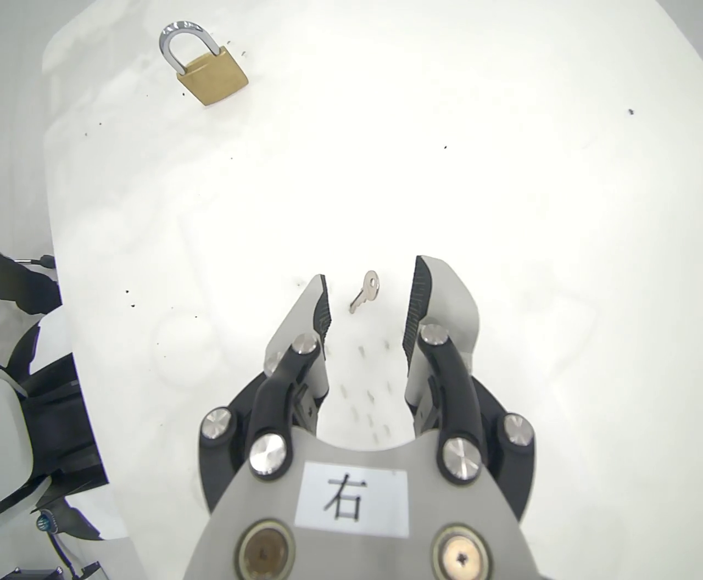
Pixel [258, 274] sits 0.192 metres from the camera.
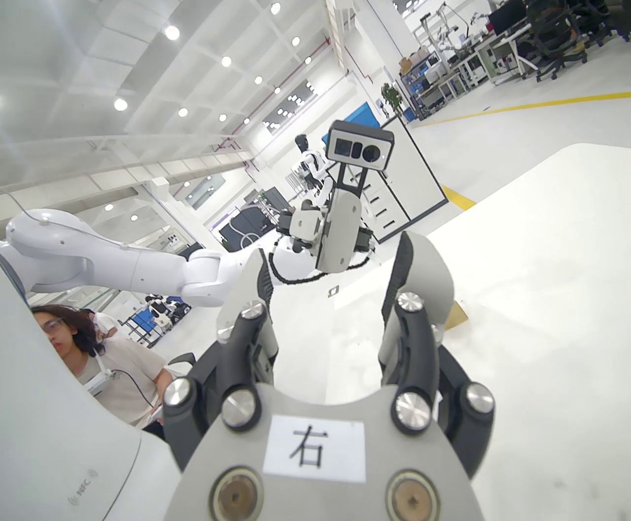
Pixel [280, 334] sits 2.442 metres from the camera.
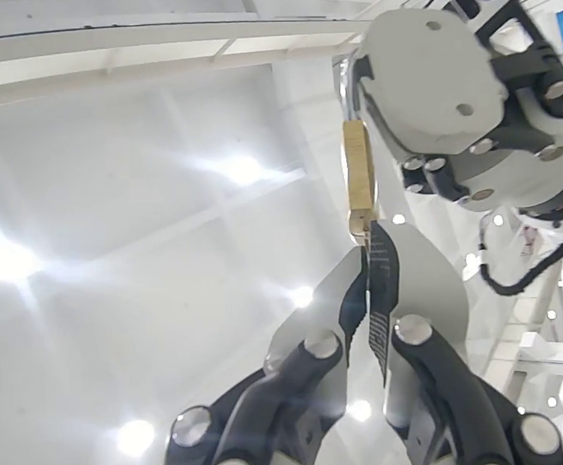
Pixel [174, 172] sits 3.236 metres from the camera.
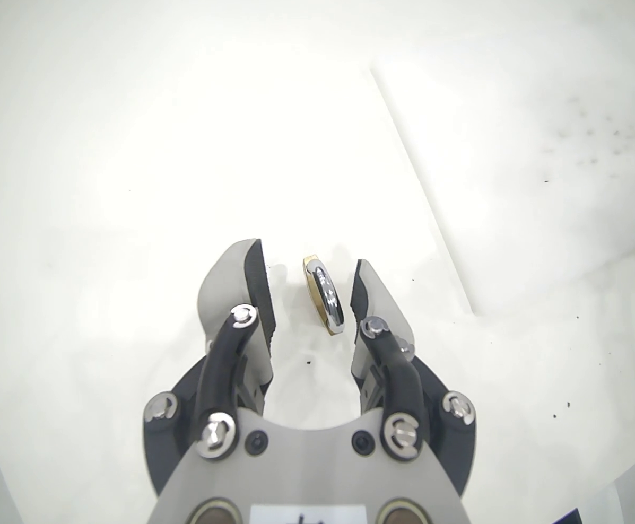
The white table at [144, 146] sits 0.173 metres from the camera.
